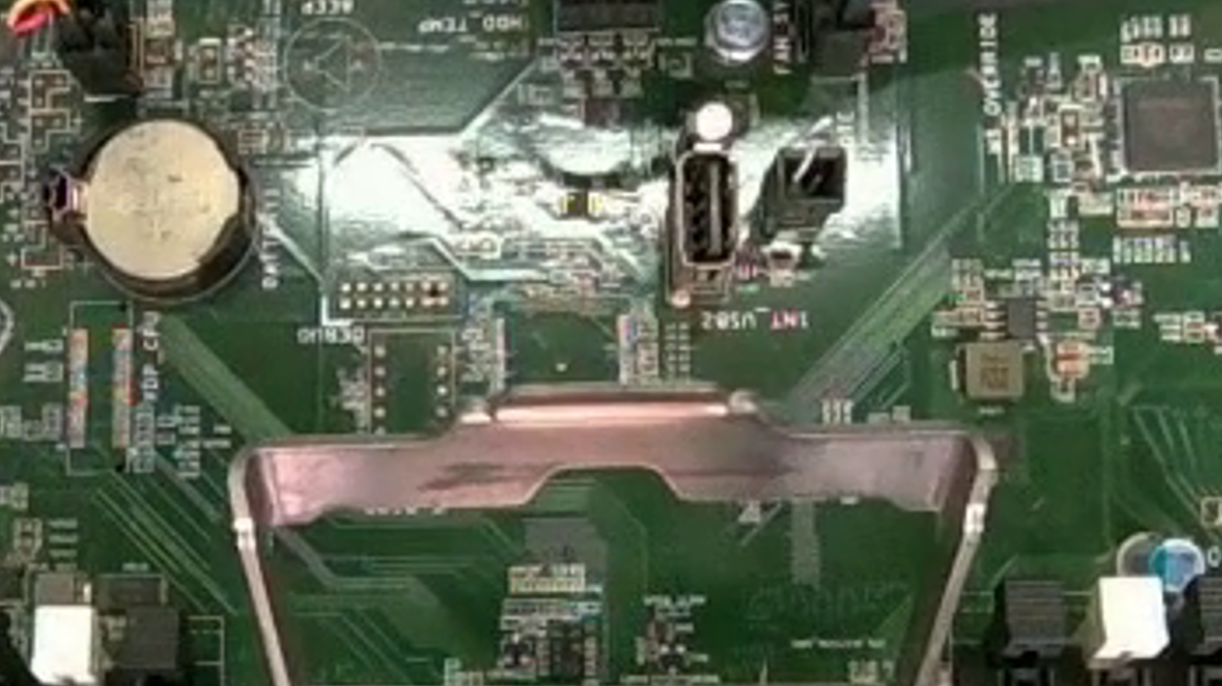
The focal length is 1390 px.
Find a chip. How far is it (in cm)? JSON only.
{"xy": [1174, 134], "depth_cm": 16.7}
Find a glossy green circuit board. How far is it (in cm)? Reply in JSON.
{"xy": [1097, 257], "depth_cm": 16.6}
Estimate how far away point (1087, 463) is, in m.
0.164
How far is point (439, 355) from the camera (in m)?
0.170
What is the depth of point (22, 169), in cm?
17.5
